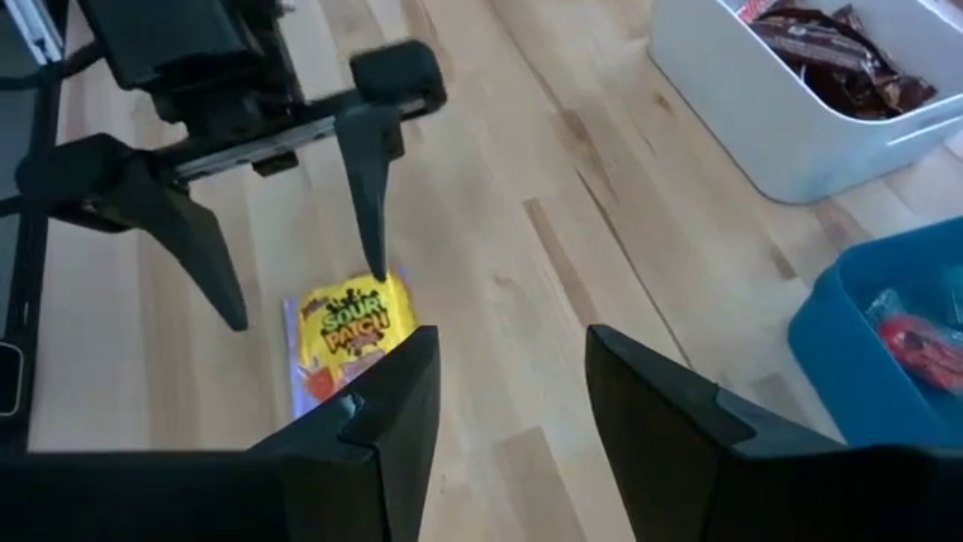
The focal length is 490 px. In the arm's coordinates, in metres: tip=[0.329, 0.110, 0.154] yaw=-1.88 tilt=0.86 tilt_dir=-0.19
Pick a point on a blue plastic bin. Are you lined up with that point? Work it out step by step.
Blue plastic bin: pixel (888, 407)
Spot straight below the gripper: (543, 452)
Gap right in the image: about 0.147 m
Gap up in the image: about 0.011 m
Image right, in the arm's axes = (cos(yaw), sin(yaw)) = (cos(-1.88), sin(-1.88)) = (-0.304, -0.953)
Image up, in the arm's axes = (-sin(yaw), cos(yaw)) = (0.953, -0.304)
Move = gap right * image right + gap up * image up = 0.147 * (-0.304, -0.953) + 0.011 * (0.953, -0.304) = (-0.034, -0.143) m
New position = tip + move = (0.329, 0.110) + (-0.034, -0.143) = (0.295, -0.033) m
Distance to move = sqrt((-0.034)^2 + (-0.143)^2) = 0.147 m
Lined up (within 0.02 m)? 0.147 >= 0.02, so no
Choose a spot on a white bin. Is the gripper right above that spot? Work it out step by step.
White bin: pixel (807, 151)
Spot straight below the gripper: (543, 452)
Gap right in the image: about 0.153 m
Gap up in the image: about 0.149 m
Image right, in the arm's axes = (cos(yaw), sin(yaw)) = (cos(-1.88), sin(-1.88)) = (-0.304, -0.953)
Image up, in the arm's axes = (-sin(yaw), cos(yaw)) = (0.953, -0.304)
Move = gap right * image right + gap up * image up = 0.153 * (-0.304, -0.953) + 0.149 * (0.953, -0.304) = (0.095, -0.191) m
New position = tip + move = (0.329, 0.110) + (0.095, -0.191) = (0.424, -0.081) m
Distance to move = sqrt(0.095^2 + (-0.191)^2) = 0.213 m
Lined up (within 0.02 m)? 0.213 >= 0.02, so no
